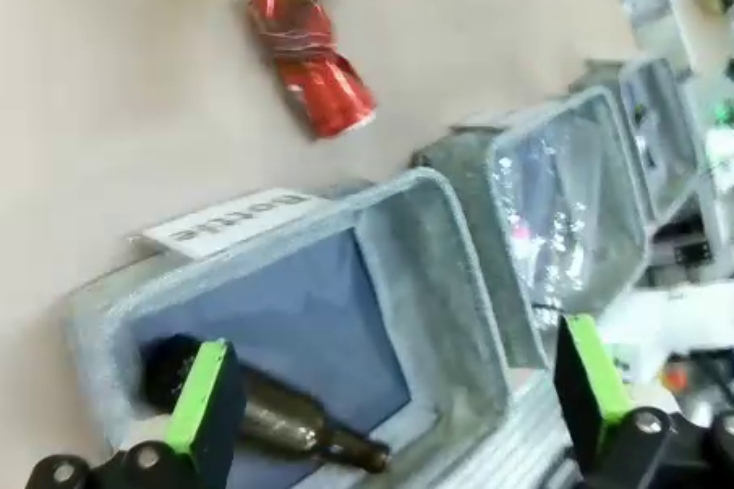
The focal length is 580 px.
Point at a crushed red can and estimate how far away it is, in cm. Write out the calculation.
Location: (290, 25)
Edge pixels: (278, 75), (334, 44)
Span in the image = √((334 − 278)² + (75 − 44)²) = 64 px
Real span ≈ 5.0 cm
Depth = focal length × real span ÷ span in the image = 580 × 5.0 ÷ 64 = 45.3 cm
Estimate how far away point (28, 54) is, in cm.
33.6
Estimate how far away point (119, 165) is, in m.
0.367
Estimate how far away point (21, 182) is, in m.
0.325
